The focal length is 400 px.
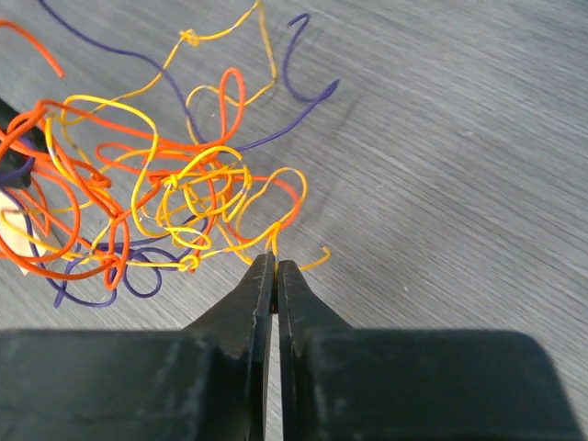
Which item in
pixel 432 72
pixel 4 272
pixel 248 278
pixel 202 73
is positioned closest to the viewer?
pixel 248 278

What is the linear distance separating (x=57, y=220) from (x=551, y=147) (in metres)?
0.283

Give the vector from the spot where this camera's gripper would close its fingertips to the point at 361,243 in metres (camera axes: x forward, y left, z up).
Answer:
(0.056, -0.042, 0.005)

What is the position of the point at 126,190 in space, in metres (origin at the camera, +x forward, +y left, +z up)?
(0.247, 0.106, 0.019)

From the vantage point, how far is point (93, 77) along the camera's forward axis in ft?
0.862

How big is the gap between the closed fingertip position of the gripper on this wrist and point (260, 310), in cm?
5.6

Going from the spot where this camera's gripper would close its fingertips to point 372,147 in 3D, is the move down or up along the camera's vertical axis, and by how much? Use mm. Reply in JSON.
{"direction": "up", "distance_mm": 55}

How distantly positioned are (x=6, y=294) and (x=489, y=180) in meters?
0.311

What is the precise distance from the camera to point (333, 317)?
3.54 inches

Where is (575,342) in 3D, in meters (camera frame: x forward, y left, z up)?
(0.176, -0.124, -0.054)

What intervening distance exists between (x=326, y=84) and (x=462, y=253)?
112 mm

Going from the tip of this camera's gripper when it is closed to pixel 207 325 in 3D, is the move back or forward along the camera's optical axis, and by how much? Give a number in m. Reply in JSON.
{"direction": "back", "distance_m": 0.067}

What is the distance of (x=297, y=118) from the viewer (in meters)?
0.220

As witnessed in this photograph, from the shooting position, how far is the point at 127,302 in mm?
241

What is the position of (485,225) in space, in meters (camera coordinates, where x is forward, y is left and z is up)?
(0.190, -0.091, -0.002)

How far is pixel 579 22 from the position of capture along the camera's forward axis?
18.7 cm

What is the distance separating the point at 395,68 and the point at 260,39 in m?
0.080

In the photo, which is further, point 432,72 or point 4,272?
point 4,272

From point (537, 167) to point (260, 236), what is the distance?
138 millimetres

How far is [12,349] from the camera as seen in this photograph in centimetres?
3.3

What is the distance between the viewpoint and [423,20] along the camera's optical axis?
0.677 feet

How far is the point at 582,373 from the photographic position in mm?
175

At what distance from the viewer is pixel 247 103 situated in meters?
0.229

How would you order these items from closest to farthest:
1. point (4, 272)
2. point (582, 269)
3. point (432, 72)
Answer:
1. point (582, 269)
2. point (432, 72)
3. point (4, 272)

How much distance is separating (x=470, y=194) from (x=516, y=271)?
4.1 centimetres

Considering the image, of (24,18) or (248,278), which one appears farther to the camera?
(24,18)
